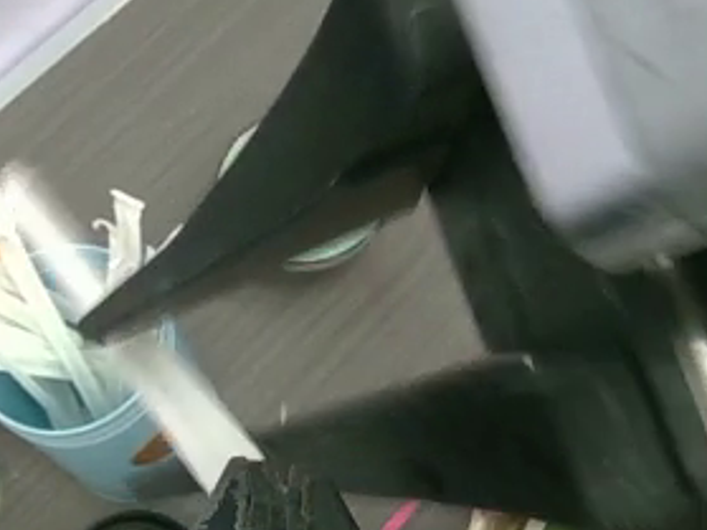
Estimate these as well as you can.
Distance of the point at (292,381) from camera < 100cm? (Y/N) Y.
Distance of the point at (231,341) from camera < 30cm? (Y/N) N.
Distance of the point at (64,92) from camera < 100cm? (Y/N) Y.
Distance of the point at (480,122) from camera < 30cm? (Y/N) Y.
Distance of the point at (693,191) from camera < 20cm? (Y/N) Y.
Distance of the point at (432,280) from camera < 140cm? (Y/N) Y.
depth from camera for the point at (312,201)
Tell me briefly. It's about 16.1cm away.
I need the actual distance from the point at (312,201) to the point at (64,92), not the on-screen one. Tell me briefly. approx 64.3cm
